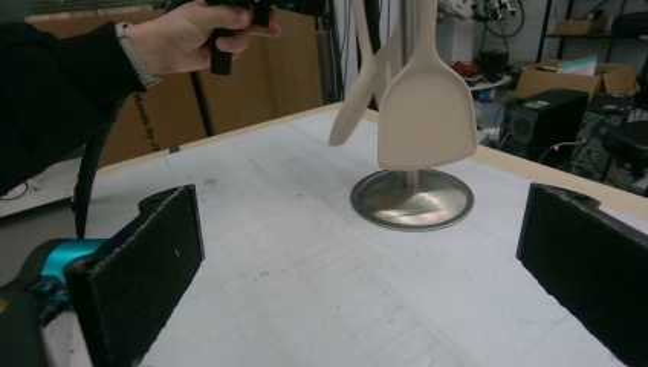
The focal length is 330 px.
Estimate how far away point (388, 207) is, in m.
0.390
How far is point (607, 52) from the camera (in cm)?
247.9
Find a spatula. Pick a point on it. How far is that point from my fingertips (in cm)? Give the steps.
Where the fingertips would meet: pixel (350, 202), depth ≈ 11.2 cm
Spatula: pixel (425, 116), depth ≈ 31.5 cm
Forward = object depth − fingertip depth = 31.5 − 11.2 = 20.3 cm
Right of the fingertips ≈ 8.7 cm
Down from the fingertips ≈ -6.9 cm
Total distance = √(forward² + right² + down²) = √(20.3² + 8.7² + (-6.9)²) = 23.1 cm
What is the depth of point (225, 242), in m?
0.373
